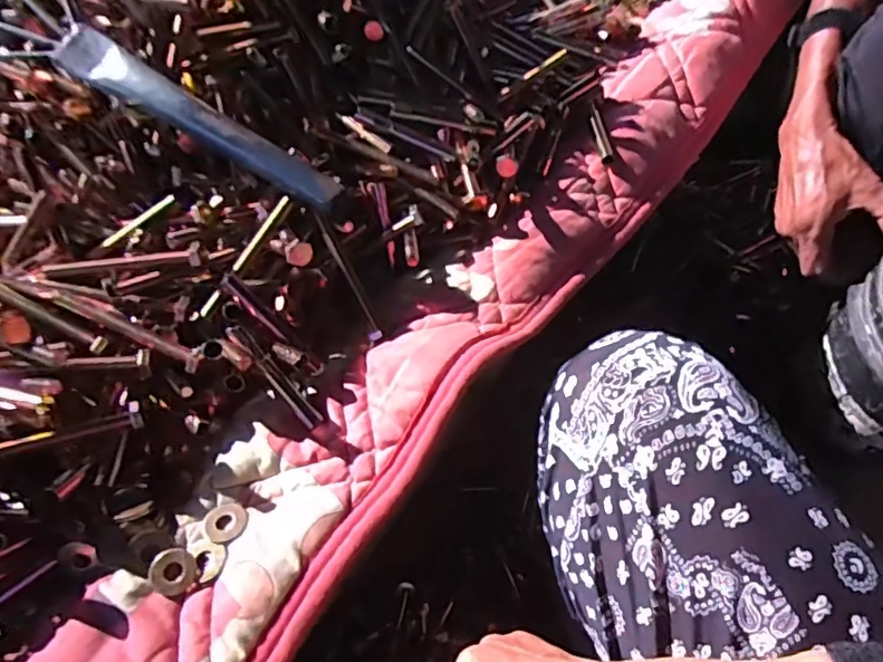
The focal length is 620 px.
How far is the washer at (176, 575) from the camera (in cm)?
35.7
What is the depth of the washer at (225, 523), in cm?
37.3
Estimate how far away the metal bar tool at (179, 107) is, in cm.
42.9
